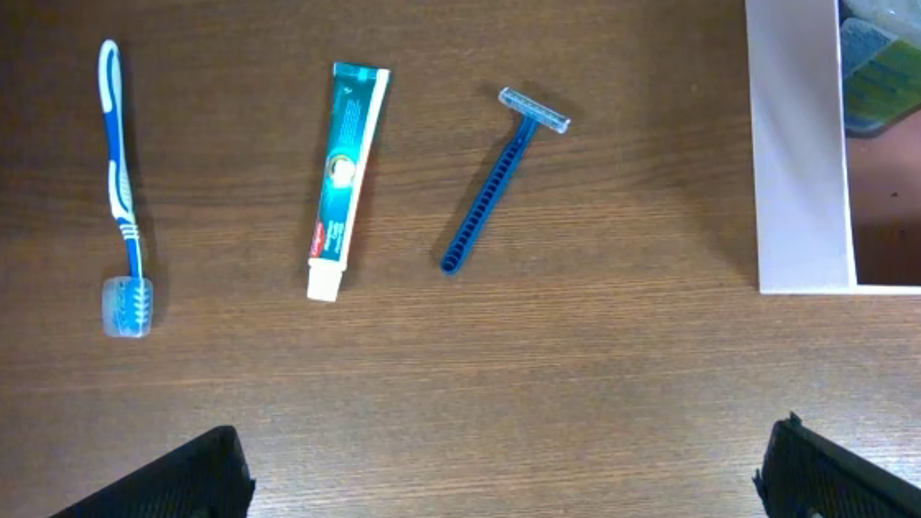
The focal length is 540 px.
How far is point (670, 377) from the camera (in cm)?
31.0
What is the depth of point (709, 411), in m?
0.308
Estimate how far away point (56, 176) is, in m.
0.338
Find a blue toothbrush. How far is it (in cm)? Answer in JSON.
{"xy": [125, 290], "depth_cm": 31.6}
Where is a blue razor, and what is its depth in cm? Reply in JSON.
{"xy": [513, 99], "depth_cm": 31.6}
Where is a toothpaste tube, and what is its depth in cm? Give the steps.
Location: (360, 83)
Endpoints: (332, 300), (362, 66)
Size in the image = sqrt((362 - 332)^2 + (300 - 66)^2) = 236 px
Actual size: about 14.4 cm
Depth = focal length * actual size / size in the image = 540 * 14.4 / 236 = 32.9 cm
